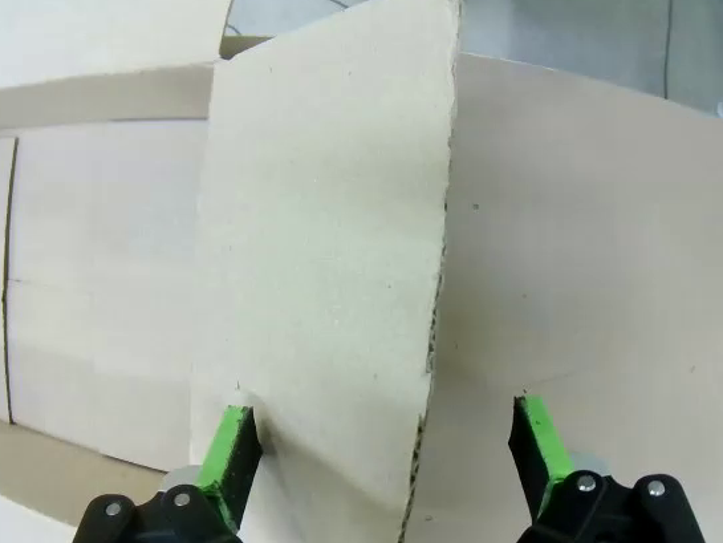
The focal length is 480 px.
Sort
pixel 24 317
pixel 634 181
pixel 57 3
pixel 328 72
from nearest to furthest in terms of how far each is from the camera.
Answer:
pixel 328 72 < pixel 57 3 < pixel 634 181 < pixel 24 317

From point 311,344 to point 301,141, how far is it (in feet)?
0.185

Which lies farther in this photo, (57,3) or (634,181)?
(634,181)

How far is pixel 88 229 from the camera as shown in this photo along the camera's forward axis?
0.304 m

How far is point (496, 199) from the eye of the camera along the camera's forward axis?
0.918ft

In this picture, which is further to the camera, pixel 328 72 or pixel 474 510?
pixel 474 510

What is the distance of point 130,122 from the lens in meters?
0.294

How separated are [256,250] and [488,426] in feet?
0.686

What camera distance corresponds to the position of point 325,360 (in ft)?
0.406

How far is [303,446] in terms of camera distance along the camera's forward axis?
0.426 ft

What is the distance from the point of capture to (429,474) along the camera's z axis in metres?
0.293

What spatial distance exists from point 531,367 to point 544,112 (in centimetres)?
15.9

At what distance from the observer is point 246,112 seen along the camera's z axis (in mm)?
155

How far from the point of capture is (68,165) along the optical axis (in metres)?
0.303

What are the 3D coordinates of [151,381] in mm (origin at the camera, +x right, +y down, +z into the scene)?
(-143, 75, 302)

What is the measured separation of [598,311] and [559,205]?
72 mm

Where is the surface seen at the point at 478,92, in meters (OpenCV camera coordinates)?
(0.072, -0.111, 0.277)

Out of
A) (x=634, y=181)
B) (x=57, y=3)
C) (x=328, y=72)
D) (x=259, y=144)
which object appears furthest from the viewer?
(x=634, y=181)

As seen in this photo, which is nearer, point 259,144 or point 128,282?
point 259,144

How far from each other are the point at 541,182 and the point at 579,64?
3.287ft

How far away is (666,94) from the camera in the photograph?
1.027 metres

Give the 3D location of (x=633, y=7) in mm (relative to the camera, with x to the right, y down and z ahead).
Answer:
(737, -719, 1021)

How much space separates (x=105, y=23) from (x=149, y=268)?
159mm
